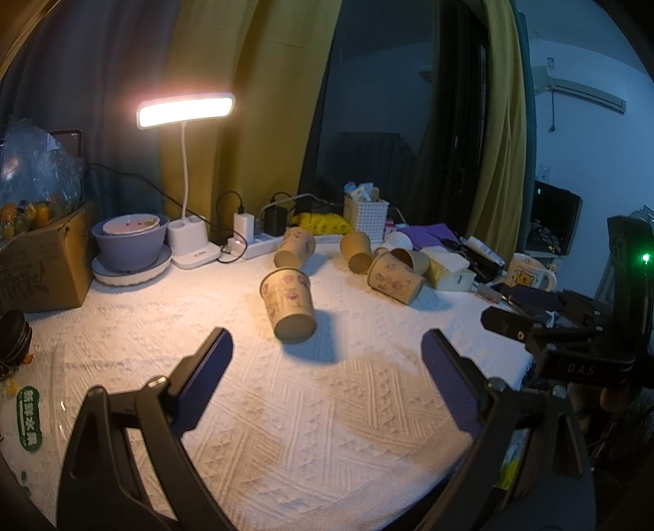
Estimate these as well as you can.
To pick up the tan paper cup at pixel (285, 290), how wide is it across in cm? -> Maybe 5.7cm.
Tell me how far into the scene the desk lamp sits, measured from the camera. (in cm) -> Roughly 46.4cm from the viewpoint.
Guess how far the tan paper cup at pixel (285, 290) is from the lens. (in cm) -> Maybe 30.2cm.
